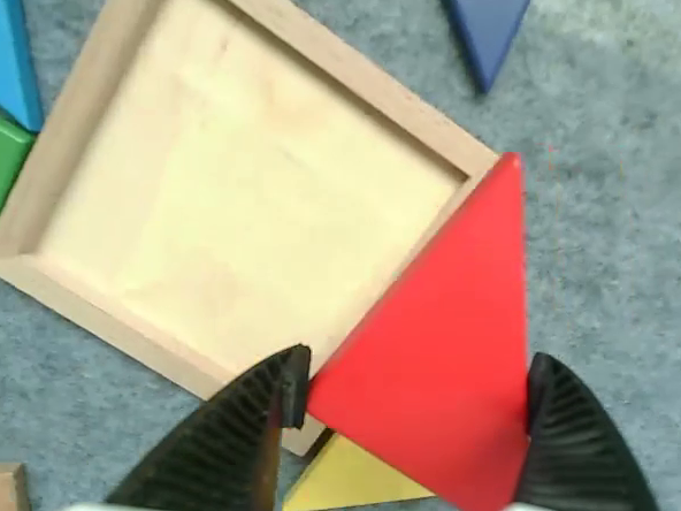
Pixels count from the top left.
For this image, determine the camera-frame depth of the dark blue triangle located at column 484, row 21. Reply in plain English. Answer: Estimated at 14 cm.
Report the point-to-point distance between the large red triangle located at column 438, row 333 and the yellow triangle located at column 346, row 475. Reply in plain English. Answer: Best guess: 9 cm.
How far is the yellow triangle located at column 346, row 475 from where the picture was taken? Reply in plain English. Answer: Around 18 cm.
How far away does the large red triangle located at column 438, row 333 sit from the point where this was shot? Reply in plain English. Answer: I'd estimate 12 cm.
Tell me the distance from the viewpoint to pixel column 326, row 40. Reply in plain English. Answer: Close to 14 cm.
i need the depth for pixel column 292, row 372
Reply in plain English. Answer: It's about 11 cm away.
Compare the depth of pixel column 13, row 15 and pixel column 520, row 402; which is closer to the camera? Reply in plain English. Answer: Pixel column 520, row 402, it seems.
